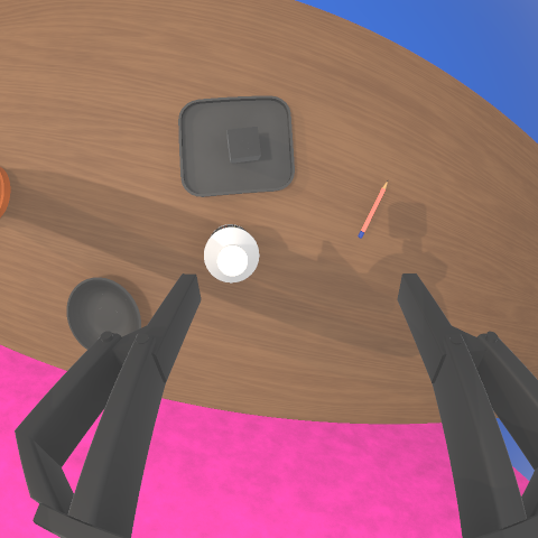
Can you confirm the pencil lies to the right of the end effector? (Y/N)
Y

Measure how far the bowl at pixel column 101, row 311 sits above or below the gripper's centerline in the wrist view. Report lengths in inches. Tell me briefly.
You need 6.7 inches down.

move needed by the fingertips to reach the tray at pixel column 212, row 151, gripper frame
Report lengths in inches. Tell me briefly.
Should be 4.5 inches left, 0.8 inches up and 11.6 inches forward.

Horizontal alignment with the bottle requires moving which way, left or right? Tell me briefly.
Left.

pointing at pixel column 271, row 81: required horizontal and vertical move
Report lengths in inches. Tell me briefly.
Jog 1.5 inches left and 4.6 inches up.

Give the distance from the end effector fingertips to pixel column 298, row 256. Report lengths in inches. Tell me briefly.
That's about 11.9 inches.

